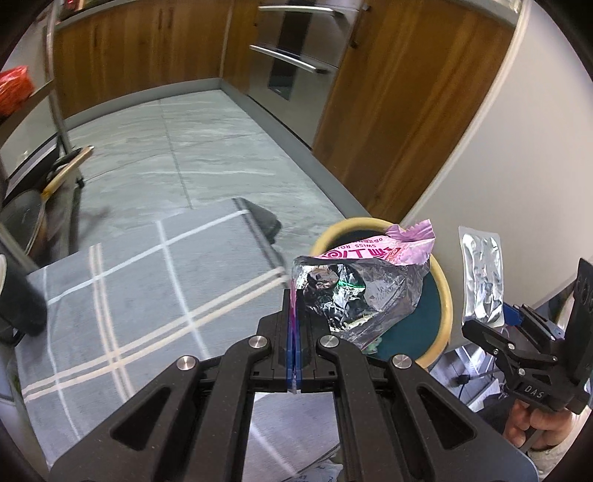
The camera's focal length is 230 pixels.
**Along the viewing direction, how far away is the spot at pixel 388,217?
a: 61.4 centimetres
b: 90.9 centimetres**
a

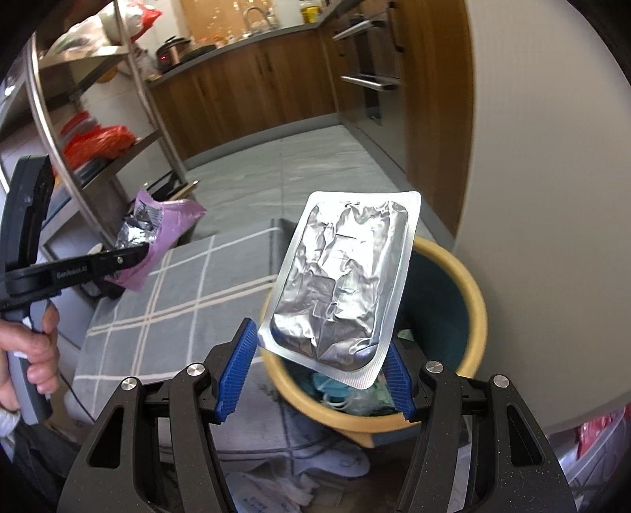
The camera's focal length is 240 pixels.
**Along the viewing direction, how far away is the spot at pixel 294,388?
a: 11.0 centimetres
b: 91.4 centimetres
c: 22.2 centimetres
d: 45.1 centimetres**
c

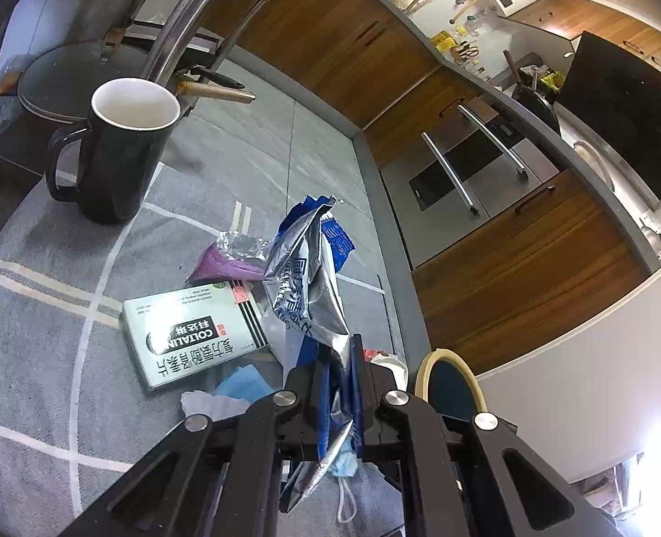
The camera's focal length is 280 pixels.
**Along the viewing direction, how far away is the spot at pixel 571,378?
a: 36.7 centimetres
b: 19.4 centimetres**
a

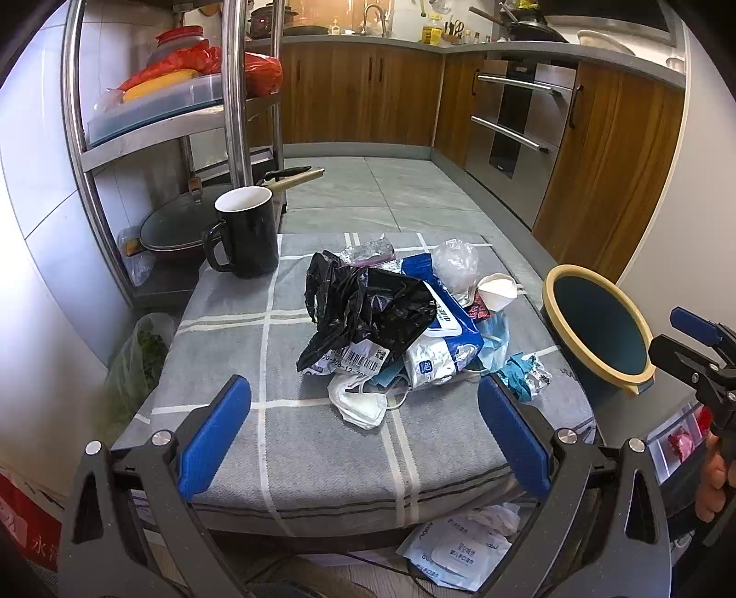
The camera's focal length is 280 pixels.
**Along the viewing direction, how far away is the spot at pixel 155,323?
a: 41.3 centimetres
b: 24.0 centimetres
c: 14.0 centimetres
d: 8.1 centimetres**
a

